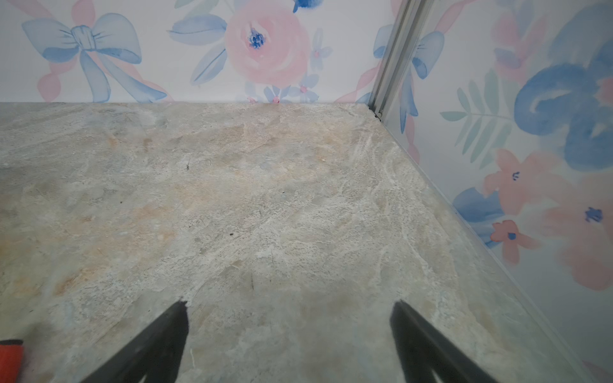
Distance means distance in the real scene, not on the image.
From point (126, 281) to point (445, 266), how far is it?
282 mm

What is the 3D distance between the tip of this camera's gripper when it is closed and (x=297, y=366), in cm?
8.3

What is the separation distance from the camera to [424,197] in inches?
10.46

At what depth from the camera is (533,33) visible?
22.3 cm

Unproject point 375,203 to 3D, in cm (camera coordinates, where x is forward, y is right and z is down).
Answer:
(25.1, 9.7, 1.5)

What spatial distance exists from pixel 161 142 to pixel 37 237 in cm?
15.3

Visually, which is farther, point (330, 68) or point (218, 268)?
point (330, 68)

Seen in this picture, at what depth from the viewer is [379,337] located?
6.41 inches

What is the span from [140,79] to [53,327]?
0.34 m

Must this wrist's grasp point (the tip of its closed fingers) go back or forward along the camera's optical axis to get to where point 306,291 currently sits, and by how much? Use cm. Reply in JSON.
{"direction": "forward", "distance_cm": 8.6}

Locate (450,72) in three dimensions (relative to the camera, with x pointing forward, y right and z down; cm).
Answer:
(31.5, 23.3, -16.2)

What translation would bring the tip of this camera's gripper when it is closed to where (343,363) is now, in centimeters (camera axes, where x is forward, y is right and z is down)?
(5.6, 3.7, 6.3)

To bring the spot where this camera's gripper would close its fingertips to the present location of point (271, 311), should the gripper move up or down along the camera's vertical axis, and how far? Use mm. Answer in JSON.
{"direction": "down", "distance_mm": 39}

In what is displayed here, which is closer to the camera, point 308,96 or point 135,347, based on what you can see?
point 135,347

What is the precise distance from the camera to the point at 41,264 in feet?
0.58

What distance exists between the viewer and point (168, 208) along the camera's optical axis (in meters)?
0.22

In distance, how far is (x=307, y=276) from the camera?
0.19 meters

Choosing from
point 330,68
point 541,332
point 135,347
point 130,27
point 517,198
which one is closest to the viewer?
point 135,347

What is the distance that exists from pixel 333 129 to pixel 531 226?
26.3 cm

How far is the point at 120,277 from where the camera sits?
17.5 cm

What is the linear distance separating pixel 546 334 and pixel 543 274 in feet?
0.29

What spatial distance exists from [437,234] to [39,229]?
1.275ft

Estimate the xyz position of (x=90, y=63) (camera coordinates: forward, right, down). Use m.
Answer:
(0.330, -0.310, -0.184)

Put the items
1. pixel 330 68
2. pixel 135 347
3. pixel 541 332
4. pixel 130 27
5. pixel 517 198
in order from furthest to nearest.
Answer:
pixel 330 68 > pixel 130 27 > pixel 517 198 > pixel 541 332 > pixel 135 347

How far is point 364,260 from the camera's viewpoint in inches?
8.00

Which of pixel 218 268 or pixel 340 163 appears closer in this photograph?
pixel 218 268

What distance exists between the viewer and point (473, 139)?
290 mm
